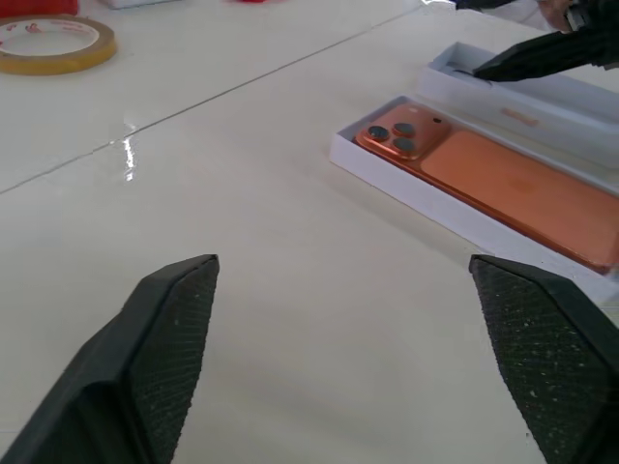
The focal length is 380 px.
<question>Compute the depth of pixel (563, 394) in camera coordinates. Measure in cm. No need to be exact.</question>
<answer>Looks like 7 cm.</answer>
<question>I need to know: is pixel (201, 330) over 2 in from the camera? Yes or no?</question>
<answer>yes</answer>
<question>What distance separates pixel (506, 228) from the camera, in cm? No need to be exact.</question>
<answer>Looks like 20 cm.</answer>
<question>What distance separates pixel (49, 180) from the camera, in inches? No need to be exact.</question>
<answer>Roughly 8 in from the viewpoint.</answer>
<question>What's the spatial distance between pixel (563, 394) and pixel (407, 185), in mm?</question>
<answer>About 171 mm.</answer>
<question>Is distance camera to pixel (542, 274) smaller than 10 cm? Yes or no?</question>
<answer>yes</answer>
